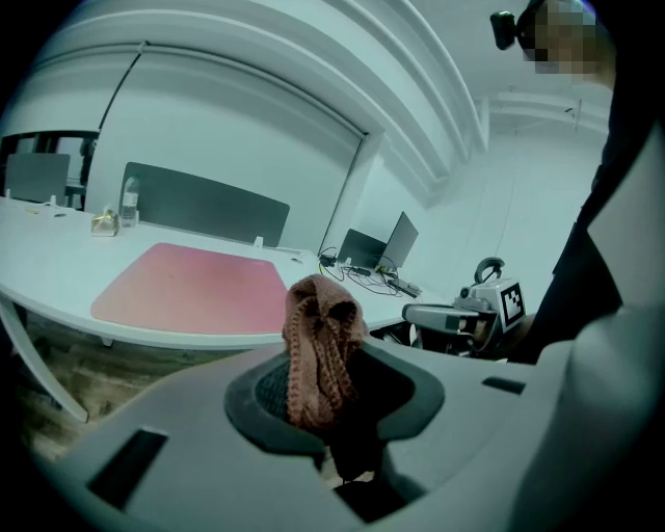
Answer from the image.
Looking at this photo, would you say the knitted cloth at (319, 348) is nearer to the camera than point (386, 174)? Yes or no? yes
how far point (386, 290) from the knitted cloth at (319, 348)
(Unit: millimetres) about 858 millimetres
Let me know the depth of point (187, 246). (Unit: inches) about 17.6 inches
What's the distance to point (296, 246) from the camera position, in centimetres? about 116.9 centimetres
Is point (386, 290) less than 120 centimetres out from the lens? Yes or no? yes
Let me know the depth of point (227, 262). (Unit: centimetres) about 47.8 centimetres
